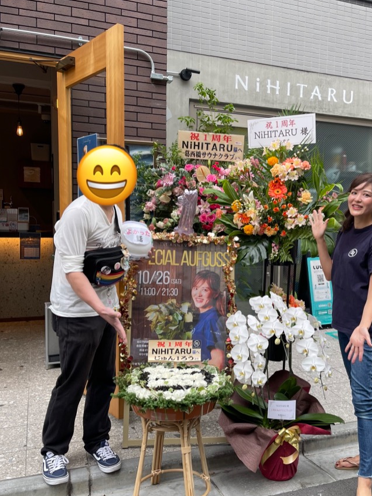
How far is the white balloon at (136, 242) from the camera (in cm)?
315.0
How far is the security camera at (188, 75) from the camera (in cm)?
606.2
